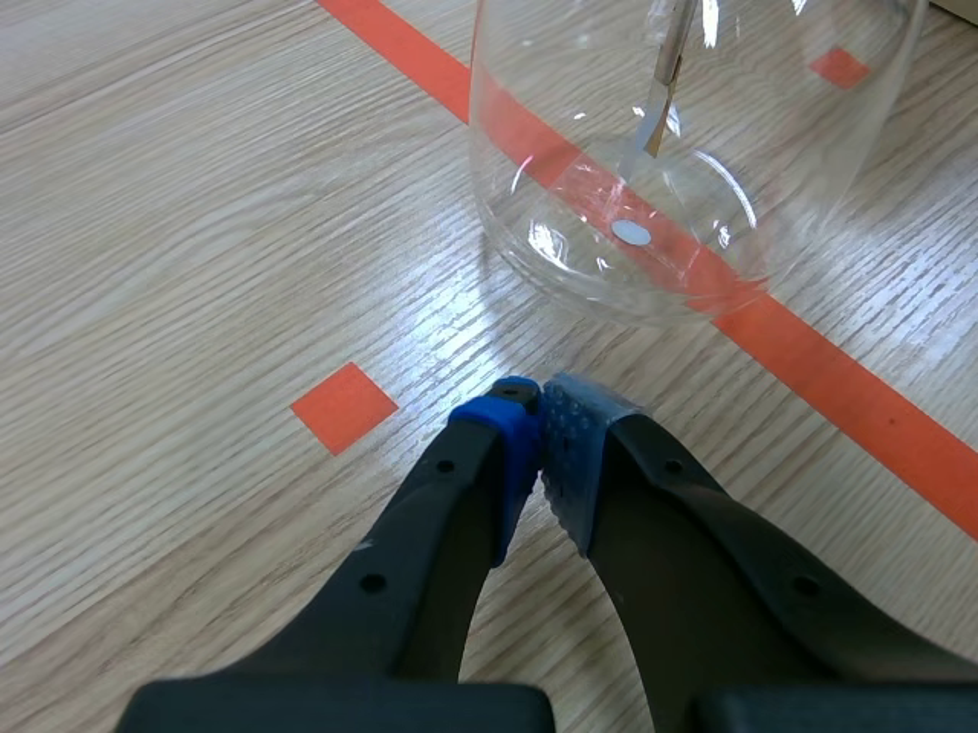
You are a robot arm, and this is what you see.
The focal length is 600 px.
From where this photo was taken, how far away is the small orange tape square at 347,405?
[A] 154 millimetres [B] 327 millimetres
[A] 154 millimetres
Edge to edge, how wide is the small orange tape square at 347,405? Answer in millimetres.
20 millimetres.
